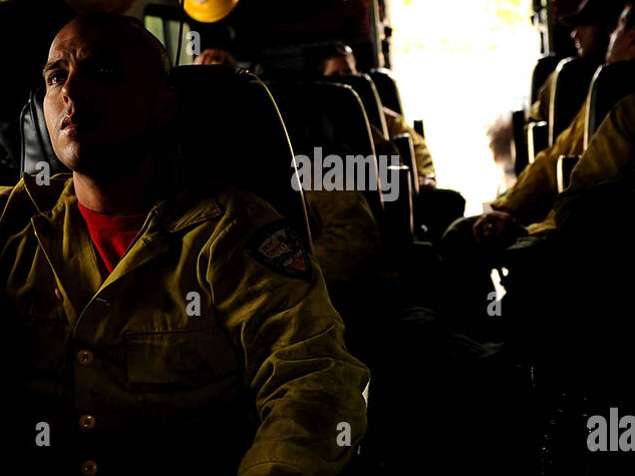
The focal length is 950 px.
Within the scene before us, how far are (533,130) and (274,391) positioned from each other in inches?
178

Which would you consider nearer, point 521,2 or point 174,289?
point 174,289

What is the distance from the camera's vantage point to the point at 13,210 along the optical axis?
187 centimetres

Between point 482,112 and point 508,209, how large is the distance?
8.01 m

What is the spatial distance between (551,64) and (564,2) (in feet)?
8.95

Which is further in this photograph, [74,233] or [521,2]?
[521,2]

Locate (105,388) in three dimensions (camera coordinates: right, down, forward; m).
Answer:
(-0.38, 0.27, 1.72)

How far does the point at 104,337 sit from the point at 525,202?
8.06 feet

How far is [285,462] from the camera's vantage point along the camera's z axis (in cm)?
142

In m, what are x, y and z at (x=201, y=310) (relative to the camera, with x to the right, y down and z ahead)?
(-0.21, 0.13, 1.73)

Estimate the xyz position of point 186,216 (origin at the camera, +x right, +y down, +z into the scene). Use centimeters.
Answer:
(-24, -4, 178)

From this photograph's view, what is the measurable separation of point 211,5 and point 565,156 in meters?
2.74

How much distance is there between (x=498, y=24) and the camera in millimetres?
11043

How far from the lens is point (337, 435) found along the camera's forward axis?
1.51 m

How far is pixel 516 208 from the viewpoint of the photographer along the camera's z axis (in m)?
3.83

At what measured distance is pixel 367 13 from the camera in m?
10.2

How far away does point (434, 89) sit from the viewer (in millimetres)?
11652

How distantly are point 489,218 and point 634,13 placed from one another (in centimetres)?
186

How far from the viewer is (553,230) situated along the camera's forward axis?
287 cm

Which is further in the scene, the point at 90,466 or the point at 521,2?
the point at 521,2

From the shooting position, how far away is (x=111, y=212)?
185 cm
